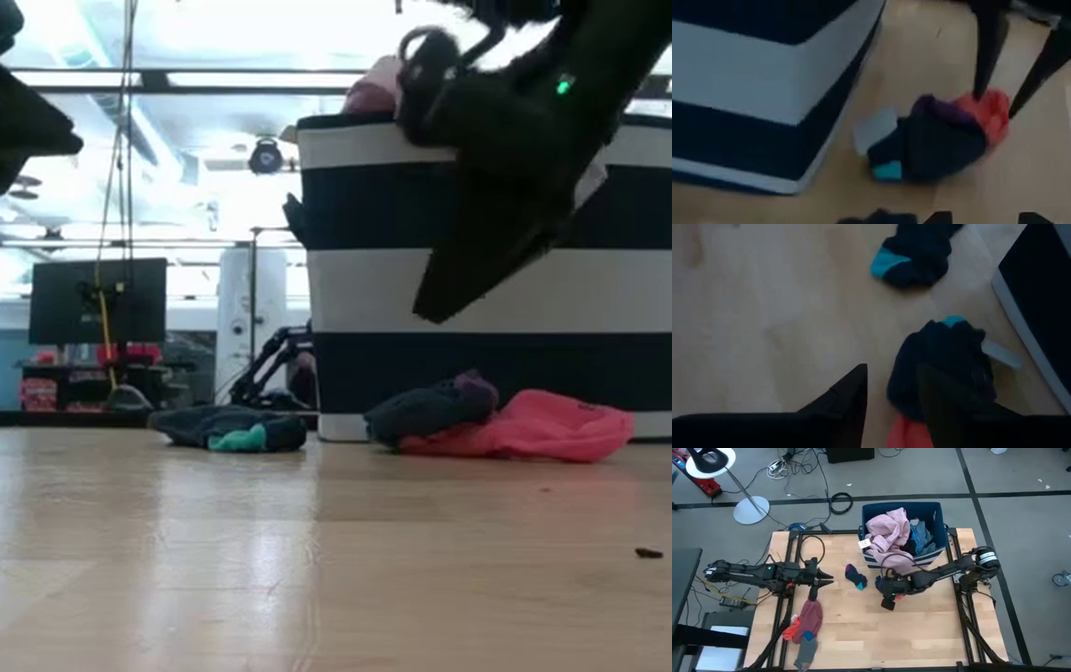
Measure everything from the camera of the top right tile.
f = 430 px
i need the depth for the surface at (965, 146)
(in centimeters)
37.6 cm
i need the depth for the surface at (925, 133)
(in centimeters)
37.6 cm
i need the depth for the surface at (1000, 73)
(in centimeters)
52.8 cm
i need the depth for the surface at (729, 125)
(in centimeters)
31.4 cm
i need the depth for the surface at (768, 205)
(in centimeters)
36.0 cm
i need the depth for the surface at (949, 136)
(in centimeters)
37.7 cm
